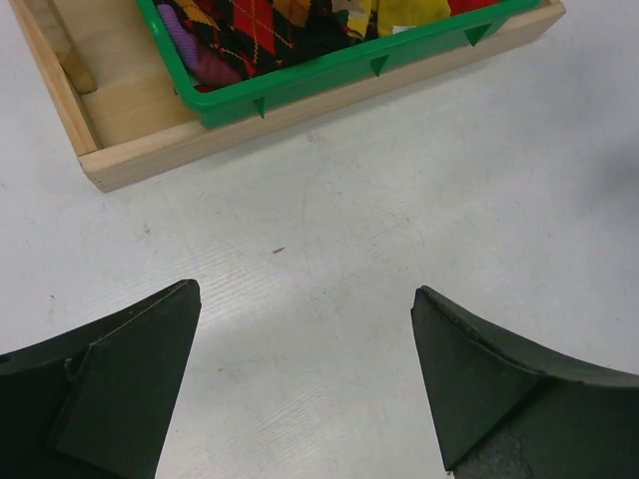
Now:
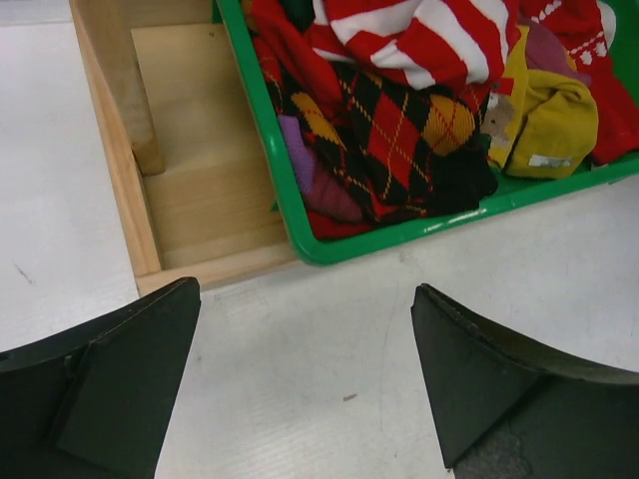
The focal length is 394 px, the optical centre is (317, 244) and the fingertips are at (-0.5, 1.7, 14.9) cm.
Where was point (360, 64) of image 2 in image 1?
out of view
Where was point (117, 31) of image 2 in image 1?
out of view
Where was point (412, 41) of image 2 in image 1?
out of view
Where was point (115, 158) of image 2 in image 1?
[47, 71]
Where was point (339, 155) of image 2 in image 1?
[213, 33]
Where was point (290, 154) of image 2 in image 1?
[170, 34]
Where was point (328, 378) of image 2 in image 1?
[258, 237]
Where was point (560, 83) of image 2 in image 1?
out of view
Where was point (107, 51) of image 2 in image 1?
out of view
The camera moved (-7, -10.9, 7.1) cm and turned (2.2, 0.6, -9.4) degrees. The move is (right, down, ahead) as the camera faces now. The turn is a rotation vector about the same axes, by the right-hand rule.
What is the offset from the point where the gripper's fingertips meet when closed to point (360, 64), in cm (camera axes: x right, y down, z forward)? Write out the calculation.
In image 1: out of view, so can't triangulate
Estimated depth ~ 23.0 cm
Right of the camera = (x - centre x) * depth / focal length = (360 - 317) * 23.0 / 394 = 2.5 cm
Down from the camera = (y - centre y) * depth / focal length = (64 - 244) * 23.0 / 394 = -10.5 cm
From the fingertips = (right, down, depth) - fingertips = (2.5, -10.5, 23.0) - (-0.5, 1.7, 14.9) = (3.0, -12.2, 8.1) cm
Between the fingers? no
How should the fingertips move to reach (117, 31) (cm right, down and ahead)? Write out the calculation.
In image 1: out of view, so can't triangulate
Estimated depth ~ 15.3 cm
Right of the camera ~ -7.9 cm
Down from the camera ~ -8.4 cm
From the fingertips = (right, down, depth) - fingertips = (-7.9, -8.4, 15.3) - (-0.5, 1.7, 14.9) = (-7.4, -10.1, 0.4) cm
Between the fingers? no
